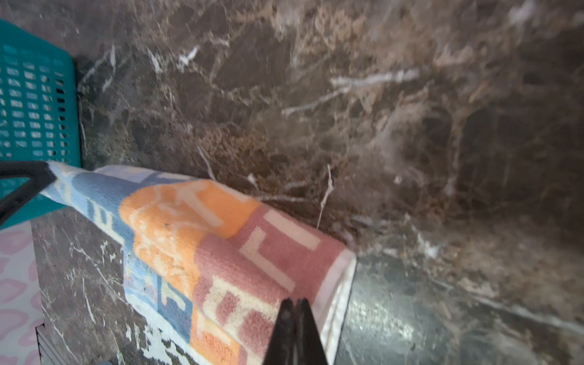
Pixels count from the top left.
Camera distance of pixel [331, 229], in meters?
0.145m
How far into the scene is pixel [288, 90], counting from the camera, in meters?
0.151m
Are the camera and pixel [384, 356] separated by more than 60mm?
Yes
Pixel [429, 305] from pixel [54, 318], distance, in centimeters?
73.8cm
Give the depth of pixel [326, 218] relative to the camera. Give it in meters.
0.146m
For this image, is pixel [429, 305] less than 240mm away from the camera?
Yes
